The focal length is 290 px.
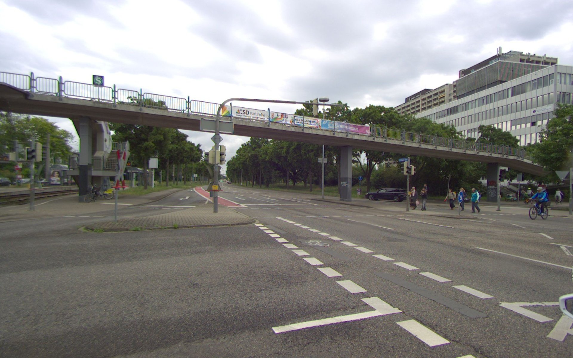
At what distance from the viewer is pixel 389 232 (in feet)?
27.0

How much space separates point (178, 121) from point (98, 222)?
13.4 meters

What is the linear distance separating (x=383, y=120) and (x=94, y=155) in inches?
1538

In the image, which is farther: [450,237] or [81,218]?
[81,218]

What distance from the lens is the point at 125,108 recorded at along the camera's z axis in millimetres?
18673

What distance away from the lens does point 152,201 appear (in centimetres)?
1636

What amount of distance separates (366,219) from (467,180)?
4538cm

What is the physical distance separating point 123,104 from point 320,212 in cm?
1383

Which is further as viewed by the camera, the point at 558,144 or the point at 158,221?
the point at 558,144

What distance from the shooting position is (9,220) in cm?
835

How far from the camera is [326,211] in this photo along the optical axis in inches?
550

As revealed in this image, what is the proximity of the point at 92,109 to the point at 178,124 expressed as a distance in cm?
526

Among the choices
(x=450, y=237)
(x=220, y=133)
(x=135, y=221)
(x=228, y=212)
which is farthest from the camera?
(x=220, y=133)

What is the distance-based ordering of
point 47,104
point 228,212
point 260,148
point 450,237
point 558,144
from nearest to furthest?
point 450,237 < point 228,212 < point 47,104 < point 558,144 < point 260,148

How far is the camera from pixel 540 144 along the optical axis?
24.8 metres

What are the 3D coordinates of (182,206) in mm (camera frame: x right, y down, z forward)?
(-4809, 1113, 13323)

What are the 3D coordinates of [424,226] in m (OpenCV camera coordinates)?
(4.54, 1.46, 9.81)

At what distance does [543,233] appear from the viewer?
9170 mm

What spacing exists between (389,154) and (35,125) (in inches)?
3221

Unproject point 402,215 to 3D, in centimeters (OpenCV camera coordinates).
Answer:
(505, 148, 1310)

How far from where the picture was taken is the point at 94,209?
37.6 feet

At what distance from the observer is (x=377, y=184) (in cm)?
6067
